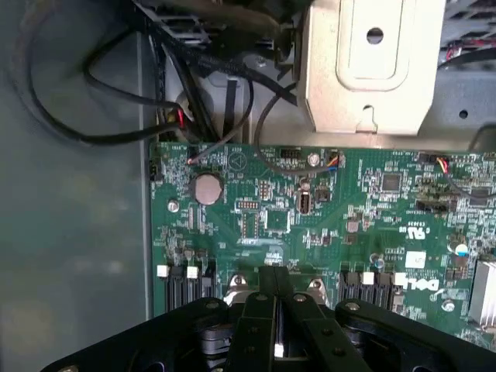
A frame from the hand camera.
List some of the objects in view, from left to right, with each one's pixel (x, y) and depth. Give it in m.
black cable: [40, 12], 0.089 m
black cable: [158, 55], 0.203 m
black memory slot: [175, 288], 0.220 m
black cable: [195, 56], 0.151 m
black cable: [201, 118], 0.206 m
black memory slot: [208, 280], 0.199 m
black memory slot: [231, 88], 0.212 m
black cable: [242, 122], 0.212 m
black cable: [301, 172], 0.200 m
black memory slot: [342, 287], 0.210 m
black memory slot: [353, 279], 0.192 m
black memory slot: [367, 293], 0.211 m
silver metal bracket: [367, 65], 0.112 m
black memory slot: [383, 290], 0.208 m
green motherboard: [387, 229], 0.205 m
black cable: [447, 177], 0.182 m
black cable: [472, 56], 0.164 m

